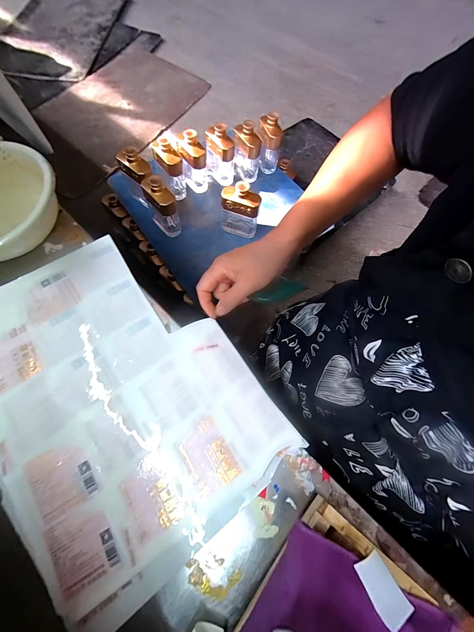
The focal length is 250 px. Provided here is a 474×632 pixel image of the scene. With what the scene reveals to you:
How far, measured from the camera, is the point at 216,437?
0.976 feet

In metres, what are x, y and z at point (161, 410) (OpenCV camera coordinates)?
(-0.095, 0.118, 0.307)

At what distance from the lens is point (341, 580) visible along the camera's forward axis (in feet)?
0.713

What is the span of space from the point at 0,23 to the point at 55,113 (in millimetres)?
905

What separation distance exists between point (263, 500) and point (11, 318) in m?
0.393

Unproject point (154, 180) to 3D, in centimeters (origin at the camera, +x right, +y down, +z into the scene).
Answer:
(-21.8, -35.9, 65.0)

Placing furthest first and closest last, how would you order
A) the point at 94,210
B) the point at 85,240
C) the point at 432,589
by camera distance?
1. the point at 94,210
2. the point at 85,240
3. the point at 432,589

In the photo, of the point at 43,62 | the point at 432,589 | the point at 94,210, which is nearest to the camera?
the point at 432,589

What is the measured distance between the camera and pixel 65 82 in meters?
1.342

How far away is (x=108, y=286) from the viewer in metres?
0.349

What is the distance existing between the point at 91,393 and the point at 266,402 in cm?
22.0

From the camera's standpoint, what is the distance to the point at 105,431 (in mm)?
296

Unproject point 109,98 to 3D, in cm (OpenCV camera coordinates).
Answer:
(-69.3, -118.7, 133.9)

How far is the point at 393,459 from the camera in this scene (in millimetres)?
261

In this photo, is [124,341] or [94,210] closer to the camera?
[124,341]

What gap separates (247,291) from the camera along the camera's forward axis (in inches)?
11.84

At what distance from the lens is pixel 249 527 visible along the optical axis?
271 millimetres

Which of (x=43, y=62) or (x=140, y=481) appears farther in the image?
(x=43, y=62)

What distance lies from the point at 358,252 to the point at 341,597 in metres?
1.196

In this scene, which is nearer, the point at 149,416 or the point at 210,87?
the point at 149,416

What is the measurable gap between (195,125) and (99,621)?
1.805 meters

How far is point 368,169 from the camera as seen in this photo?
0.935ft

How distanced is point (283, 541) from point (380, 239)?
1.297m
